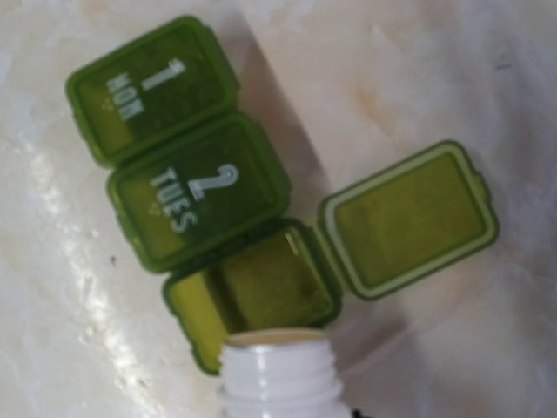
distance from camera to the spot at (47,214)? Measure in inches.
5.1 in.
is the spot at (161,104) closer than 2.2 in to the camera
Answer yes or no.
No.
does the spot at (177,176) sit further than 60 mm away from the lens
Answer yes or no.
Yes.
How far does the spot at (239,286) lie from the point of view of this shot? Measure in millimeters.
106 mm.
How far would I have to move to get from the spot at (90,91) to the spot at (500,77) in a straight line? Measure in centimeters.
12.4 cm.
